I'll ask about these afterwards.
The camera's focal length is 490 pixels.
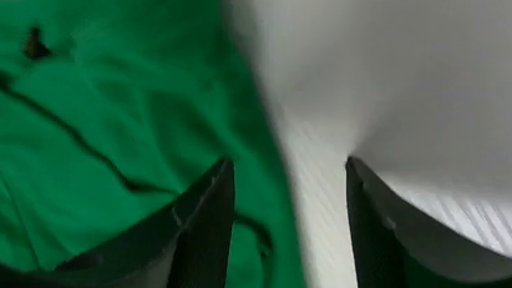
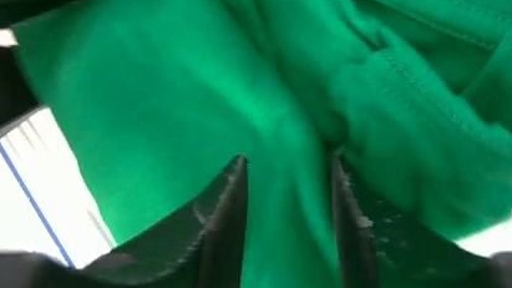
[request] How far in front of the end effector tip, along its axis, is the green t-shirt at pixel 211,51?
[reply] 0.048 meters
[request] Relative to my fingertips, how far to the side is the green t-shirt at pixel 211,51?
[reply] left by 0.028 meters
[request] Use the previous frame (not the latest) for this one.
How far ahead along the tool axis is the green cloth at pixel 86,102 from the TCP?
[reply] 0.051 meters
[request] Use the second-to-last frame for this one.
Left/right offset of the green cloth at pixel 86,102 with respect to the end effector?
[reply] left by 0.084 meters
